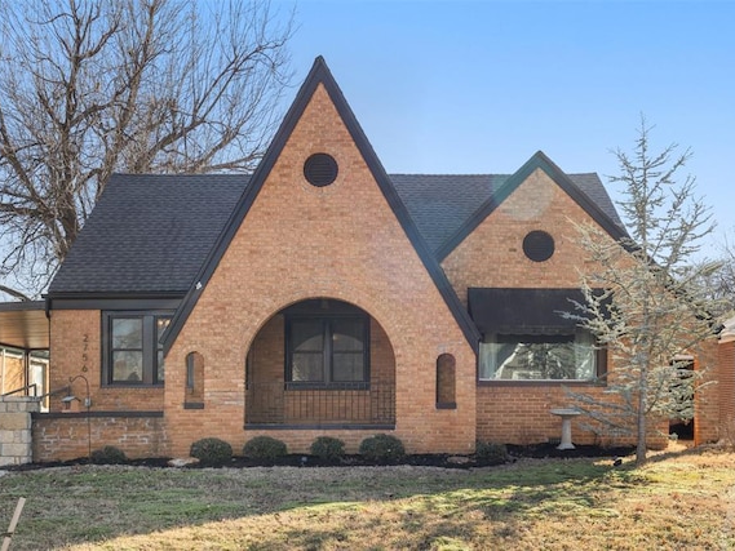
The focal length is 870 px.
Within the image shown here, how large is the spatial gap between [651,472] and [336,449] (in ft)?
17.7

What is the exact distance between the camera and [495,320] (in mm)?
17695

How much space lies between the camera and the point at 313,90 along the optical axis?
16.3m

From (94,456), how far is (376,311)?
5662 millimetres

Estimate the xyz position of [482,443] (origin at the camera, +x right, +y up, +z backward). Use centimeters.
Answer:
(207, -303, -1572)

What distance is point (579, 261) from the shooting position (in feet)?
60.1

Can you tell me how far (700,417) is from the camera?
18.5 metres

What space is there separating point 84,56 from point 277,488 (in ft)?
71.3

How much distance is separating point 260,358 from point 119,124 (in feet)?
47.8

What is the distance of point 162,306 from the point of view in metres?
18.6

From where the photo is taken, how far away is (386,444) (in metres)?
15.5

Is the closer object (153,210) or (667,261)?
(667,261)

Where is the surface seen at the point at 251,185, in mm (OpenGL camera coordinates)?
(-2171, 1688, -16205)

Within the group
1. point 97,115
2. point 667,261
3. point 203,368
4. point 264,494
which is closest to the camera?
point 264,494

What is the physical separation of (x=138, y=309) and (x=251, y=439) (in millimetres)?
4627

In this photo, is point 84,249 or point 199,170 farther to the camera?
point 199,170

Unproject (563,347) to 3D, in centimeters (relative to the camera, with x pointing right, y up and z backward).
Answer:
(410, -151, -1820)

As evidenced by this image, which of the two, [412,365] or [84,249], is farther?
[84,249]

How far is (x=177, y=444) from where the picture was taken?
51.8 ft

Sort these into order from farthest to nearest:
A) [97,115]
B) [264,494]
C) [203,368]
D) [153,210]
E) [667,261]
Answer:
[97,115] > [153,210] > [203,368] > [667,261] > [264,494]

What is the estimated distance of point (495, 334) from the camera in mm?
18149

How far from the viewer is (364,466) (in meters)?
14.8

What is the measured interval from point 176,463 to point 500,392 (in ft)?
22.0
